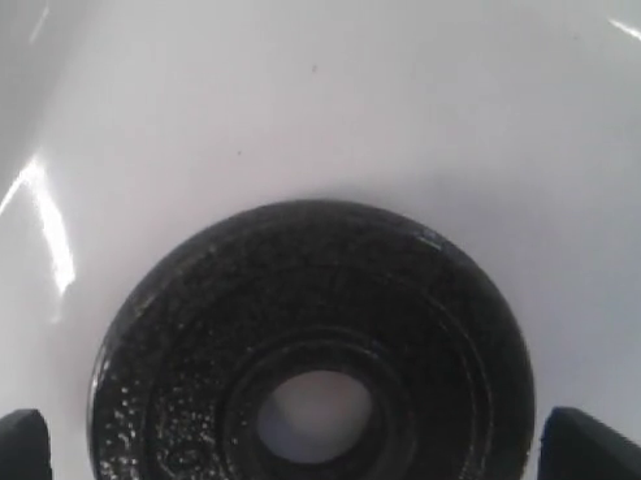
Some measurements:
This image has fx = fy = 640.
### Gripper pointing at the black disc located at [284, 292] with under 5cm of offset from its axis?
yes

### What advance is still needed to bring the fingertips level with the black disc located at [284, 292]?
The black disc located at [284, 292] is 1.6cm ahead.

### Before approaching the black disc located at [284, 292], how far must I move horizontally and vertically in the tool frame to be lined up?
The gripper should go 0.3cm to the left and 2.6cm up.

